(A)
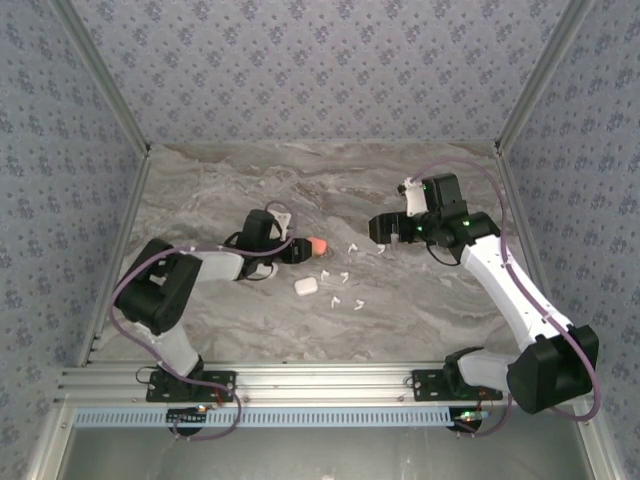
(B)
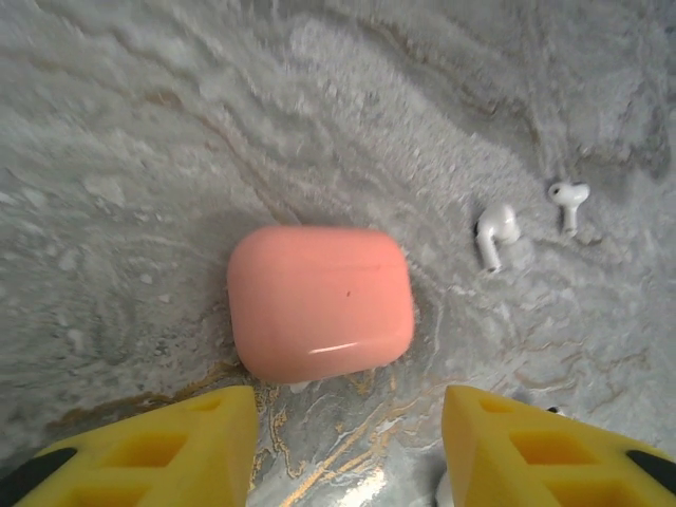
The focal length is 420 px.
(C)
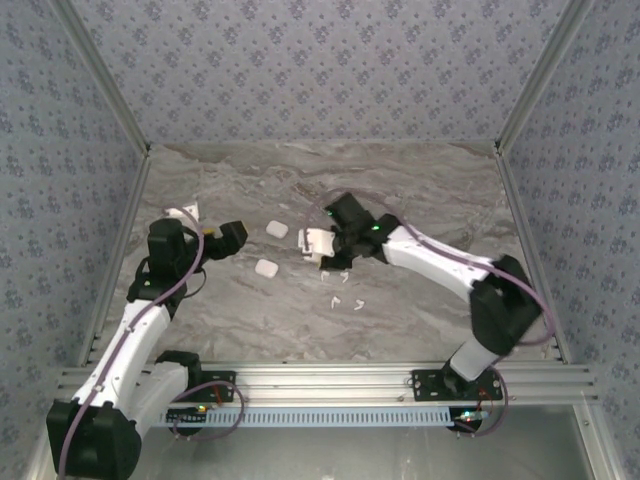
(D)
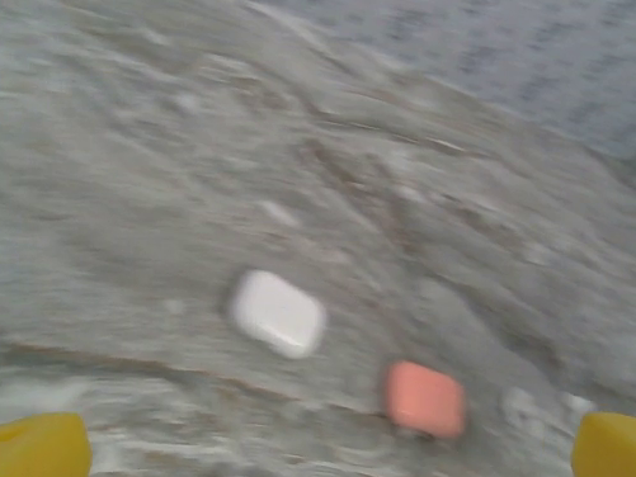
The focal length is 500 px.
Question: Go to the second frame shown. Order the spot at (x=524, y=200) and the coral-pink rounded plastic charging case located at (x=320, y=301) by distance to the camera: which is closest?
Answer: The coral-pink rounded plastic charging case located at (x=320, y=301).

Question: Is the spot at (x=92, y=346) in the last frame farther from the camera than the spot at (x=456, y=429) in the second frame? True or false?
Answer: True.

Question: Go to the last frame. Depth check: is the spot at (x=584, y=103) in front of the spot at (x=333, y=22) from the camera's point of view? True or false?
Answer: False.

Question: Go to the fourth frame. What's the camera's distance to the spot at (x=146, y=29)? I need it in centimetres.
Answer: About 40.6 centimetres.

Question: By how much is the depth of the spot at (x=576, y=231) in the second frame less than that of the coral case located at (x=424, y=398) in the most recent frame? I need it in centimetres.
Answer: 8.4 centimetres.

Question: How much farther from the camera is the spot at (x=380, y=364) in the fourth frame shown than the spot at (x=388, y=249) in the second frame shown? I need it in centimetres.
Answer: 21.9 centimetres.

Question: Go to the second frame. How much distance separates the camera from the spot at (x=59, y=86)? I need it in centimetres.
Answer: About 10.9 centimetres.

